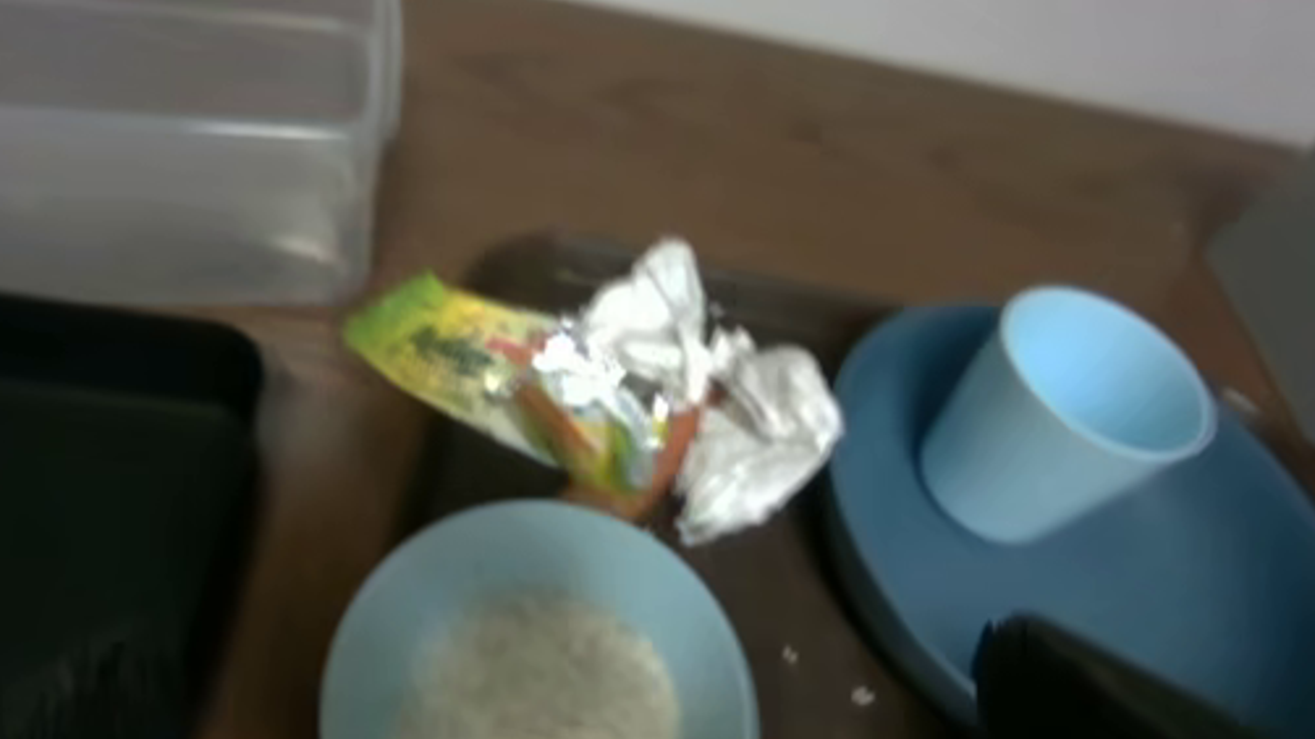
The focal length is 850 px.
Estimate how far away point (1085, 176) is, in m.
0.54
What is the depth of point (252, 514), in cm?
30.3
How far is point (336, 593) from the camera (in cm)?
29.0
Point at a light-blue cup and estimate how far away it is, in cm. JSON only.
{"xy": [1072, 452], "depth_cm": 28.4}
